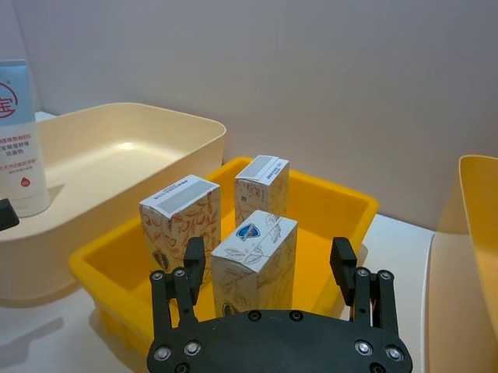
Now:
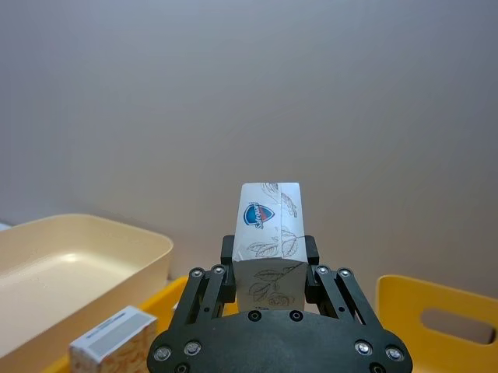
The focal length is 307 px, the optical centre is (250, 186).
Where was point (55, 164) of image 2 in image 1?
[99, 50]
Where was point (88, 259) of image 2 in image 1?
[143, 148]
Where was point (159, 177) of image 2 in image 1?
[208, 55]
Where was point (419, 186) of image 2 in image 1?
out of view
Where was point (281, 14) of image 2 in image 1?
out of view
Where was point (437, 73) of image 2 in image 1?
out of view
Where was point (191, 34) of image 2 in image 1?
out of view
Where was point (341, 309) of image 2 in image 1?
on the gripper
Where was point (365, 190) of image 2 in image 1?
[457, 53]
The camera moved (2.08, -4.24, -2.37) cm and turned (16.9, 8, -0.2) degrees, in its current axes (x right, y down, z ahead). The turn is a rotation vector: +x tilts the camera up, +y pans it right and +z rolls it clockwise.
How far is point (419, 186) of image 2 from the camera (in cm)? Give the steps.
In image 1: out of view, so can't triangulate
Depth by eye ≈ 37.1 cm
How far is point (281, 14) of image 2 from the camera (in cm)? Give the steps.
In image 1: out of view, so can't triangulate
Depth by eye ≈ 39.4 cm
